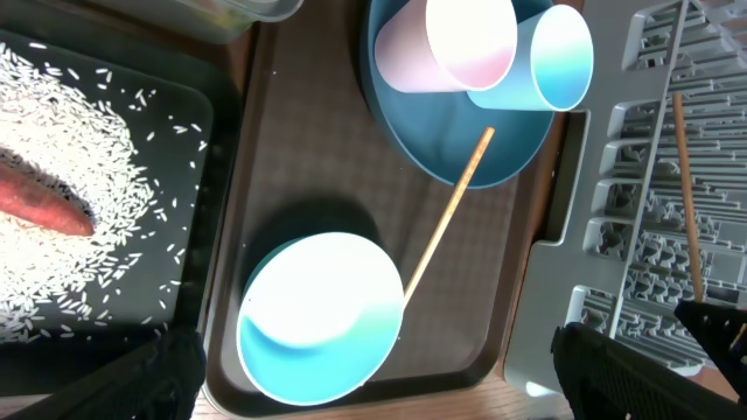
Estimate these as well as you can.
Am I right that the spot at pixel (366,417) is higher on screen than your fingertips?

Nope

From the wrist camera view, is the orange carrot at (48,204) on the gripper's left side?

Yep

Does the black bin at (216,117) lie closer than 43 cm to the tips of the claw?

Yep

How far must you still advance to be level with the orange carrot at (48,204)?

11 cm

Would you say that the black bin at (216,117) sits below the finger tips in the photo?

Nope

